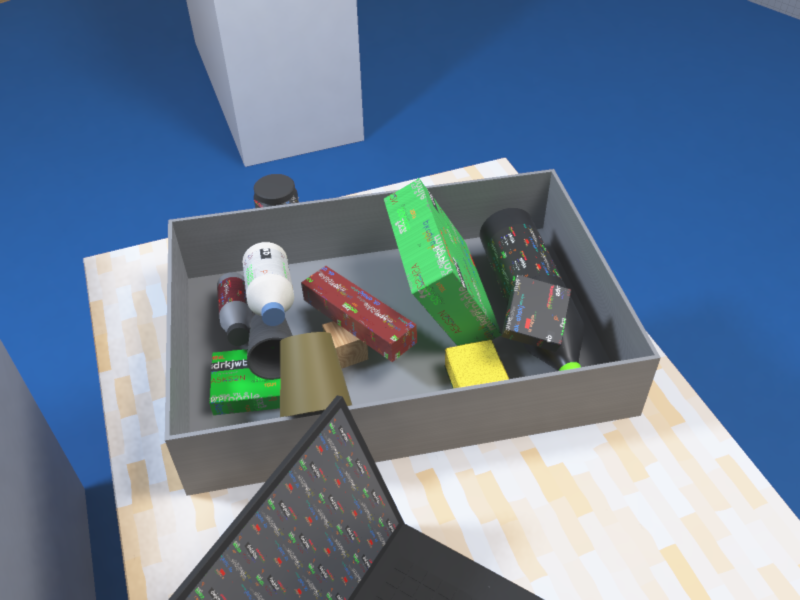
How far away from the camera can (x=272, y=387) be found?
1.053 meters

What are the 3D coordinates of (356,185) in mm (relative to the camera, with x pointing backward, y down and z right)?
(-2444, -357, -136)

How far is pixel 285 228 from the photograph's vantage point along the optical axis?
1.213m

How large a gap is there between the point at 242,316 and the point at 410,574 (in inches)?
16.72

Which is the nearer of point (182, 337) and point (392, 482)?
point (392, 482)

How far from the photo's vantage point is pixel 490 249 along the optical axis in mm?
1200

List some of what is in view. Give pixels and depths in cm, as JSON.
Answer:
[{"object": "box", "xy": [440, 266], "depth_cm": 101.9}]

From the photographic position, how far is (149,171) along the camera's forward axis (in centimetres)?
251.0

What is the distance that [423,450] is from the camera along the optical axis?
1.007m

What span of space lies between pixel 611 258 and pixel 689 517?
1.326 meters

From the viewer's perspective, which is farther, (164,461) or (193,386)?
(193,386)

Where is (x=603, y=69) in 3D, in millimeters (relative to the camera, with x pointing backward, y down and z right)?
(-2923, -860, 759)

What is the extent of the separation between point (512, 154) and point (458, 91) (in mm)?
424

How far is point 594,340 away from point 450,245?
0.257 meters

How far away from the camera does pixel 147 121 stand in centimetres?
271.6

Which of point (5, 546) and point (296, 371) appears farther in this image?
point (5, 546)

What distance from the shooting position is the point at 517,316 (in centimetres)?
102.0

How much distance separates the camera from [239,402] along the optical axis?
1.043 meters
